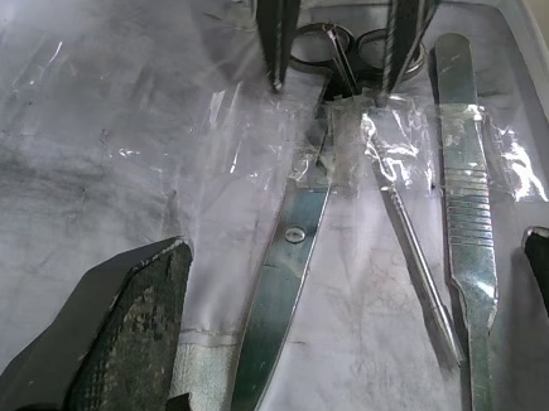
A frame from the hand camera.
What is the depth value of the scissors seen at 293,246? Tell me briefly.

The depth of the scissors seen at 293,246 is 104 mm.

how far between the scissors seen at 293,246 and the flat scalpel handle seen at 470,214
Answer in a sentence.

distance from the scissors seen at 293,246 to the flat scalpel handle seen at 470,214 is roughly 38 mm

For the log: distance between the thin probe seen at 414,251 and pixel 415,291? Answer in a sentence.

Going straight from the thin probe seen at 414,251 to pixel 415,291 covers 9 mm.

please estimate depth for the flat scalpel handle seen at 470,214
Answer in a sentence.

The distance from the camera to the flat scalpel handle seen at 470,214 is 102 mm.

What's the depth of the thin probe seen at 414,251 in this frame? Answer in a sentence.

Seen from the camera, the thin probe seen at 414,251 lies at a depth of 100 mm.

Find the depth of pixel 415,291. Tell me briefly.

Measured from the camera, pixel 415,291 is 95 mm away.

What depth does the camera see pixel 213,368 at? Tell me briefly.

The distance from the camera to pixel 213,368 is 90 mm.

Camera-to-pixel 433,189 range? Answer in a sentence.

Seen from the camera, pixel 433,189 lies at a depth of 108 mm.

